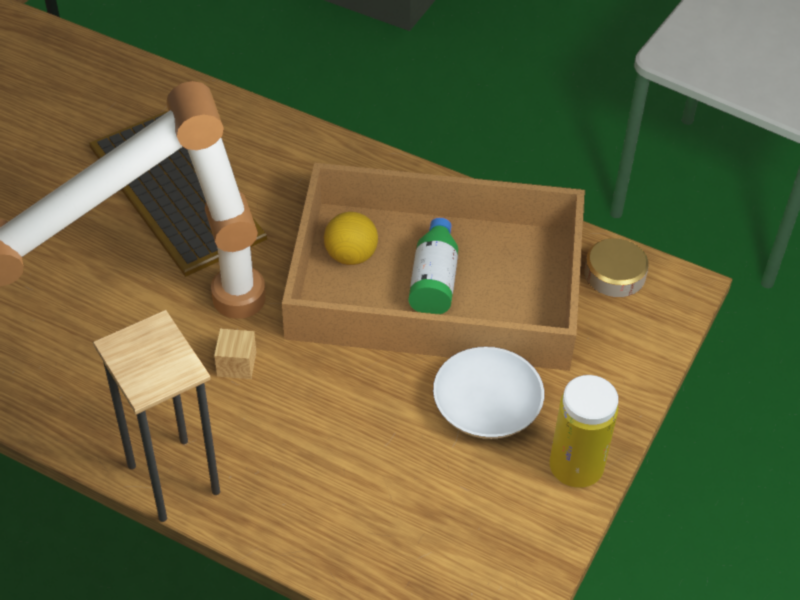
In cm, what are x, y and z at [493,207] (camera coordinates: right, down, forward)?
(13.2, -13.1, 199.9)

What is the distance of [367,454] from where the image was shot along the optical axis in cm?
176.7

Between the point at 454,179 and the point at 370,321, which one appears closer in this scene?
the point at 370,321

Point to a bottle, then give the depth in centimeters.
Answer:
[434, 269], 188.4 centimeters

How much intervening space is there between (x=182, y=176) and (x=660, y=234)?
1.507 metres

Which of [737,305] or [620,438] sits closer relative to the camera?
[620,438]

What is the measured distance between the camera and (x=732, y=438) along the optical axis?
2888 mm

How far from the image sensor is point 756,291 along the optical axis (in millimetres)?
3142

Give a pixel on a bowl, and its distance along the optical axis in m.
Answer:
[488, 392], 1.827 m

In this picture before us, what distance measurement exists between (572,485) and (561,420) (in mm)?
113

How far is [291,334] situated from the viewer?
187.1 centimetres

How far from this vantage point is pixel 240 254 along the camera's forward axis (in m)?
1.824

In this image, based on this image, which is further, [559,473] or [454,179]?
[454,179]

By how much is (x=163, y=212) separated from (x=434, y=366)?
0.460 meters

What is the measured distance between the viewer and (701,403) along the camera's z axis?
2.943m

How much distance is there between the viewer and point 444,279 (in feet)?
6.169

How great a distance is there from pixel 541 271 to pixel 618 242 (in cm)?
11.4

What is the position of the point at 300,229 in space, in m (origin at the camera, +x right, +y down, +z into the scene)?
(-0.134, -0.095, 1.907)

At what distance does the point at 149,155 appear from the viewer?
163.6 centimetres
